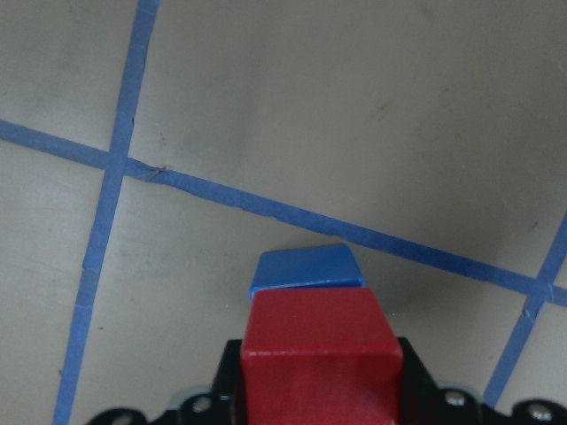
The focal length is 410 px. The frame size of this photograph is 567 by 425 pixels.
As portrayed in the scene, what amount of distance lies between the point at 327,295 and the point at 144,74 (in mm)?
140

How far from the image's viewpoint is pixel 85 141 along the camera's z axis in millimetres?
211

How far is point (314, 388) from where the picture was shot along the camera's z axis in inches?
4.87

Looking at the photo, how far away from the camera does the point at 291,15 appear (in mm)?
196

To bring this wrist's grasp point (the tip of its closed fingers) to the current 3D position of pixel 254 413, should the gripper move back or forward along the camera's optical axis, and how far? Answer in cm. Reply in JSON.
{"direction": "back", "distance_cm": 3.4}

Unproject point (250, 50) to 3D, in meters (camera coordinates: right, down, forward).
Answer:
(-0.017, -0.079, 0.200)

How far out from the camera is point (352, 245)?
21.8 cm

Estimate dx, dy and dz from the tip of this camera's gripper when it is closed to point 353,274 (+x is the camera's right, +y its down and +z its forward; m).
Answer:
(0.018, -0.031, 0.016)

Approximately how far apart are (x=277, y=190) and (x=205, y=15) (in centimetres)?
9.1

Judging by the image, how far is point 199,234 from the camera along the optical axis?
220 millimetres

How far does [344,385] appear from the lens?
0.405 ft

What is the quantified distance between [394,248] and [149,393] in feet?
0.538

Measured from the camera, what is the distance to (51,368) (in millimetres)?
239

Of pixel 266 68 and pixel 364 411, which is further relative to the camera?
pixel 266 68

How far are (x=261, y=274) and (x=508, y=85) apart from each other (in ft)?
0.492

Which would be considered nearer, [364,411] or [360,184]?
[364,411]

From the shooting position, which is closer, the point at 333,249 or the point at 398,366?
the point at 398,366

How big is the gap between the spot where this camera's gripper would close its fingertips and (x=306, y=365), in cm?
4.0

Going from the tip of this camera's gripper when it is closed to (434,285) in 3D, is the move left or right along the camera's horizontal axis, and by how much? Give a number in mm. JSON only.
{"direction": "right", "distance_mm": 68}

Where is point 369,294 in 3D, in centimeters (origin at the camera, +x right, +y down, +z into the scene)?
(3.2, 3.1, 15.6)

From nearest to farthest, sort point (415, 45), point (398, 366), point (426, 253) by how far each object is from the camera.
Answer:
point (398, 366)
point (415, 45)
point (426, 253)

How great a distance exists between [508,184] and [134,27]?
202mm

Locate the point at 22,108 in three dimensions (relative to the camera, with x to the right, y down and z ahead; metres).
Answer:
(-0.134, -0.053, 0.209)

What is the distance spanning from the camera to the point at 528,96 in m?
0.201

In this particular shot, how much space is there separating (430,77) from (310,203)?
8.5 centimetres

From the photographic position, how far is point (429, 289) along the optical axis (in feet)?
0.729

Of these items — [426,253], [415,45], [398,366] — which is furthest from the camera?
[426,253]
